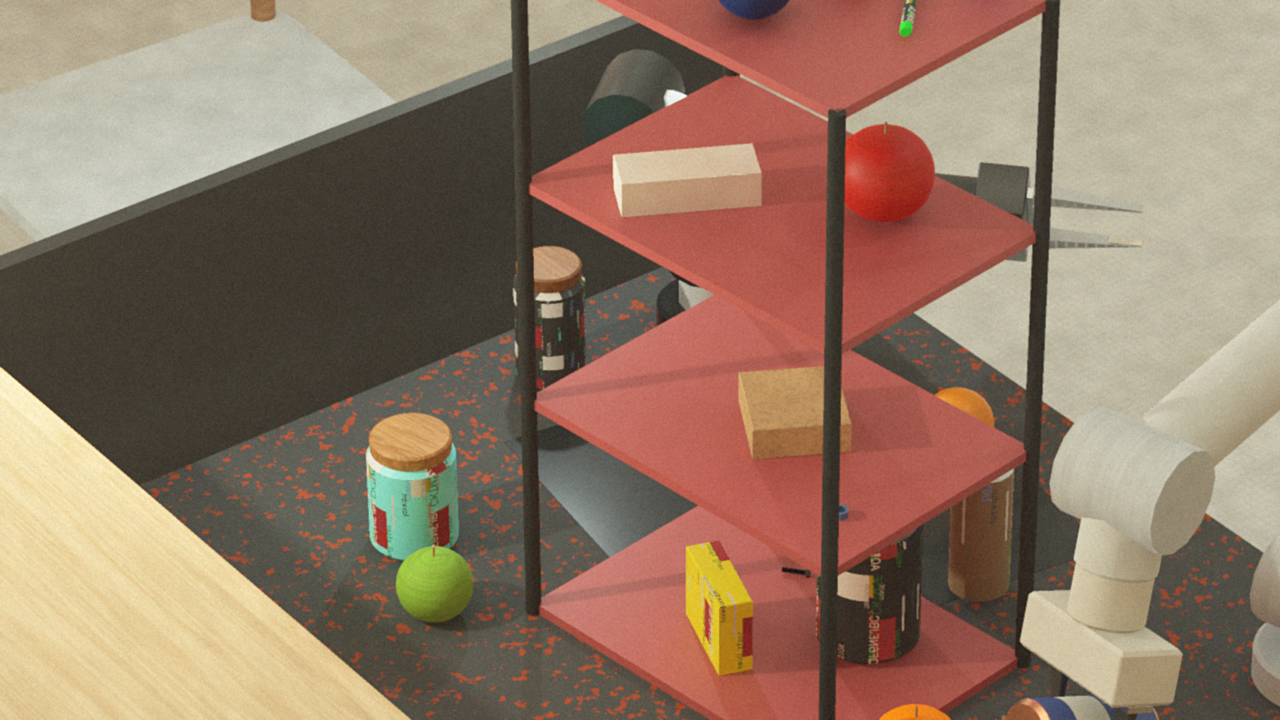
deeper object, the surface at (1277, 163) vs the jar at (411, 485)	The surface at (1277, 163).
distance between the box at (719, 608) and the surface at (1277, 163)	2.12 meters.
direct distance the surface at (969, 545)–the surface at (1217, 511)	1.29 meters.
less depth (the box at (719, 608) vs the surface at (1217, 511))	The box at (719, 608).
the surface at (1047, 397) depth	5.79 meters.
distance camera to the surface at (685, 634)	4.35 meters.
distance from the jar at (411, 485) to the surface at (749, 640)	0.34 meters.
